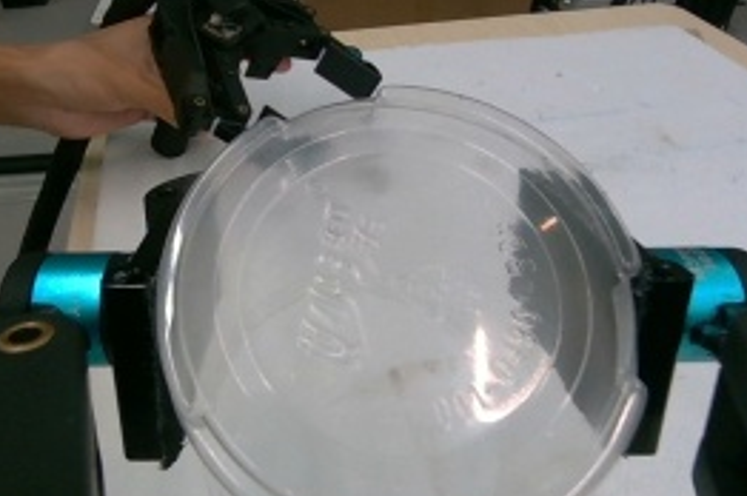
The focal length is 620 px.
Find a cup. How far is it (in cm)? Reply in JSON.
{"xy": [403, 320], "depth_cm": 8.9}
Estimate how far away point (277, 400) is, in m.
0.083
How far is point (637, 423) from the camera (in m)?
0.080
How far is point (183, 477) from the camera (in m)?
0.239
